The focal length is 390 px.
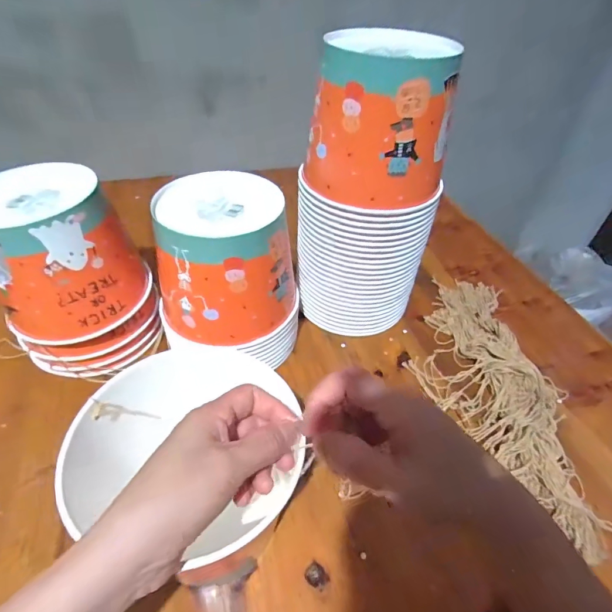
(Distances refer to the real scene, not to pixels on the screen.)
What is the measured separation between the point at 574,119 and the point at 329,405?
1258 millimetres

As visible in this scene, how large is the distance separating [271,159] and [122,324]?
1.595ft

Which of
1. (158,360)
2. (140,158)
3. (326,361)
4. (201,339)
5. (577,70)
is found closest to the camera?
(158,360)

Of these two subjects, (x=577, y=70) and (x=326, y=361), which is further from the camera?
(x=577, y=70)

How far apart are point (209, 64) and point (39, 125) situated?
1.084 feet

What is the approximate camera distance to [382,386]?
0.466 metres

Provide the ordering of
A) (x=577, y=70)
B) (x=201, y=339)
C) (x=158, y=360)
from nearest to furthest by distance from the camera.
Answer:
(x=158, y=360)
(x=201, y=339)
(x=577, y=70)

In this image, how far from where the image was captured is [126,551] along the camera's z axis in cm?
18.1

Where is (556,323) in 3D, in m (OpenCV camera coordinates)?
(0.365, 0.025, 0.561)

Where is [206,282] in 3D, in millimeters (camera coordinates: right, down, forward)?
(-96, -23, 372)

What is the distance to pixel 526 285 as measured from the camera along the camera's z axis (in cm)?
60.7

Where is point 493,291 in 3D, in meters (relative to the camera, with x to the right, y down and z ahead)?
(0.288, -0.023, 0.591)

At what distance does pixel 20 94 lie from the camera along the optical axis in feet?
2.202

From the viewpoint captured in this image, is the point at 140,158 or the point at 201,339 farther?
the point at 140,158

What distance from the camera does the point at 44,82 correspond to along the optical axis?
66.8cm

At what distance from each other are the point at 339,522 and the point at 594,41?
3.932ft

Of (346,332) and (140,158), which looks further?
(140,158)

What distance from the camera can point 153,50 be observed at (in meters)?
0.675

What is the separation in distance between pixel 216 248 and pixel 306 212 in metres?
0.166

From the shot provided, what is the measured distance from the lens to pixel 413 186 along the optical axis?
40.9 centimetres

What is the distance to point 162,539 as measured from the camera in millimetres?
183

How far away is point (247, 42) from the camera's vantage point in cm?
67.2

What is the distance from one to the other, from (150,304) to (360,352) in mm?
275
